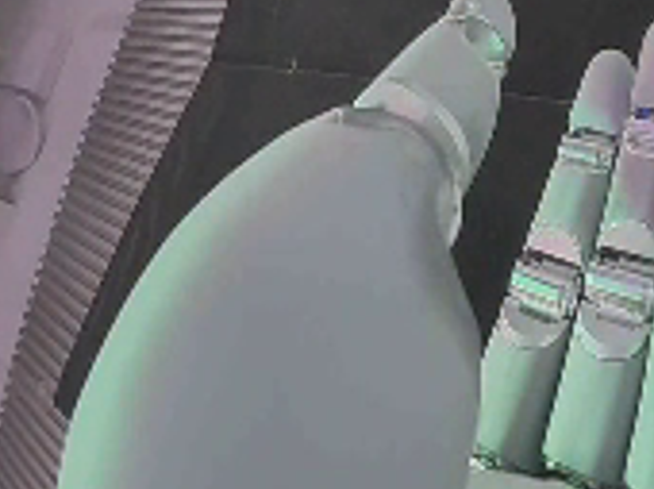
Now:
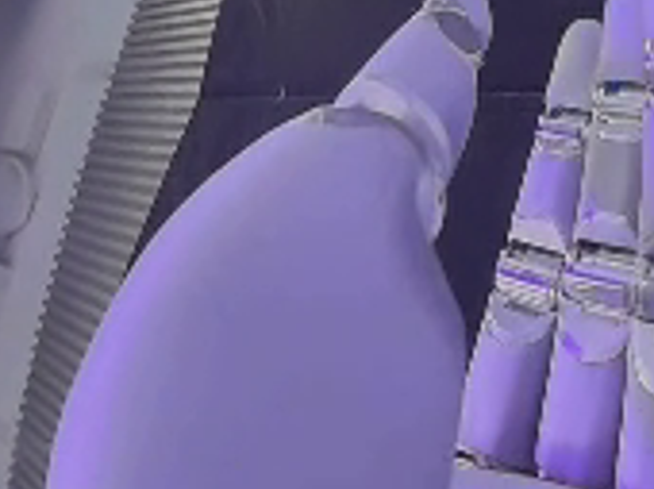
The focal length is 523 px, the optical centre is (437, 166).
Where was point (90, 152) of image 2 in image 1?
[100, 100]
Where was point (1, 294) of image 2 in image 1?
[5, 231]
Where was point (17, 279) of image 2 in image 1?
[21, 218]
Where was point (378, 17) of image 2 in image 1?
[393, 2]
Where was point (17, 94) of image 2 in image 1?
[31, 35]
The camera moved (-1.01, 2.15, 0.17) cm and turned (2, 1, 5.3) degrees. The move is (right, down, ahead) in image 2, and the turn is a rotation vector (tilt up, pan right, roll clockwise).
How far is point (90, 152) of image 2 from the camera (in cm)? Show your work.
In image 1: (100, 100)
Lens distortion: too large to triangulate
Depth by eye ≈ 151.3 cm
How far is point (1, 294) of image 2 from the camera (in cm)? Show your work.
In image 1: (5, 231)
Lens distortion: too large to triangulate
Depth by eye ≈ 144.5 cm
